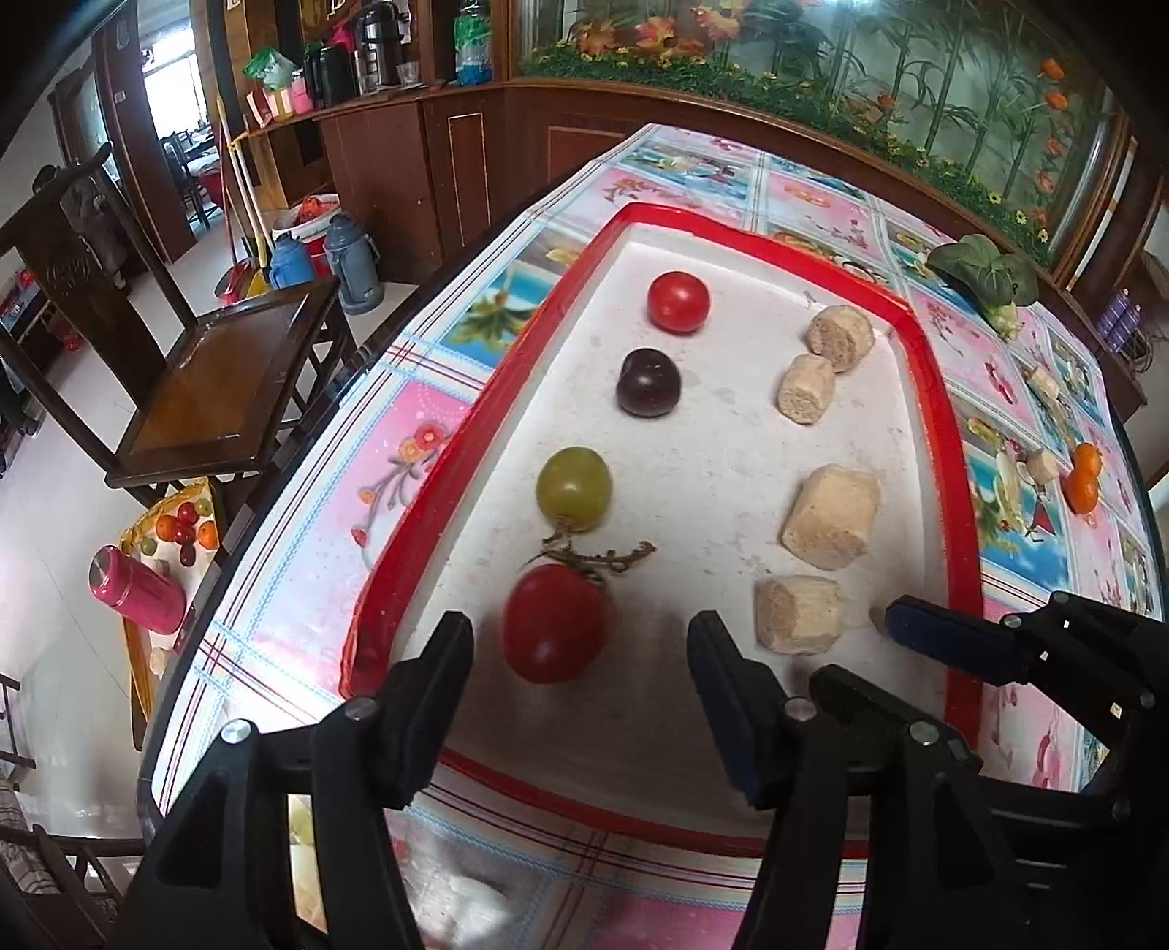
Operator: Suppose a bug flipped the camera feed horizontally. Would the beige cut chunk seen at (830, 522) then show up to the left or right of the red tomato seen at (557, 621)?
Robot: Left
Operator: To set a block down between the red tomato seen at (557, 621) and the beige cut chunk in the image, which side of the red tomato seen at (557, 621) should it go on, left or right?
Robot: Right
